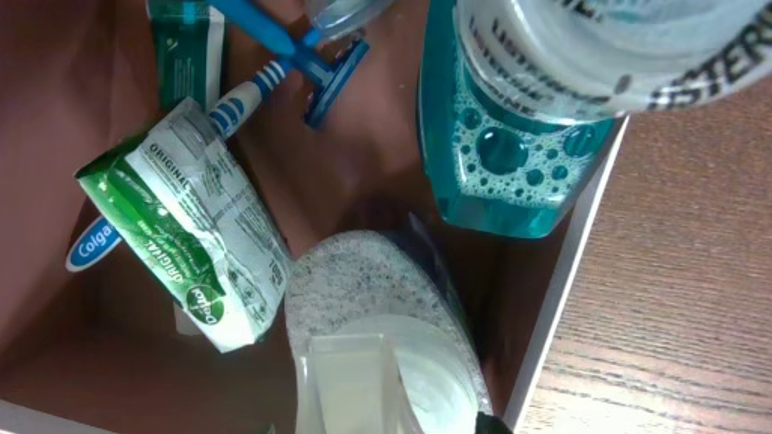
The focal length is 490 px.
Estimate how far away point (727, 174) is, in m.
0.204
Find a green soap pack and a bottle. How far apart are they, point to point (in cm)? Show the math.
Green soap pack: at (167, 186), depth: about 16.1 cm
Bottle: at (565, 65), depth: about 4.5 cm
Gap across the image: about 8.2 cm
Depth gap = 16.1 - 4.5 = 11.6 cm
Distance = sqrt(gap across the image^2 + depth gap^2) = sqrt(8.2^2 + 11.6^2) = 14.2 cm
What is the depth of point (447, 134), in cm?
8.8
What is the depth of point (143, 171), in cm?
15.5
